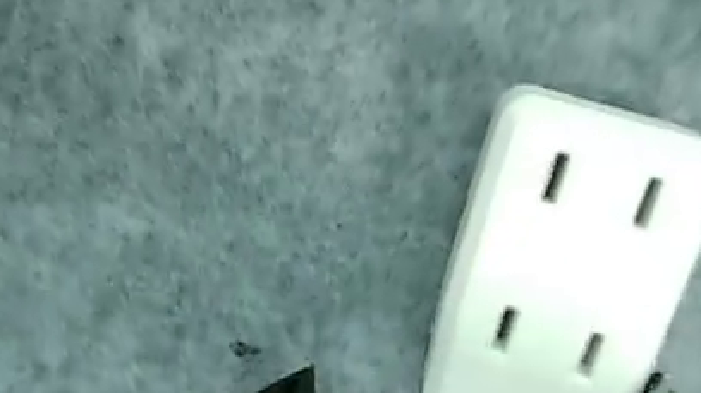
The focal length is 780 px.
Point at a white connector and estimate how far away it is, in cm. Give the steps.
Position in the image: (593, 196)
Edge pixels: (451, 257), (668, 324)
Apparent size = √((668 − 451)² + (324 − 257)²) = 227 px
True size ≈ 3.1 cm
Depth = focal length × true size ÷ apparent size = 780 × 3.1 ÷ 227 = 10.7 cm
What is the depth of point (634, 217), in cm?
10.3
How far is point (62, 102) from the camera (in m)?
0.134
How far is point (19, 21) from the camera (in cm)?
13.2
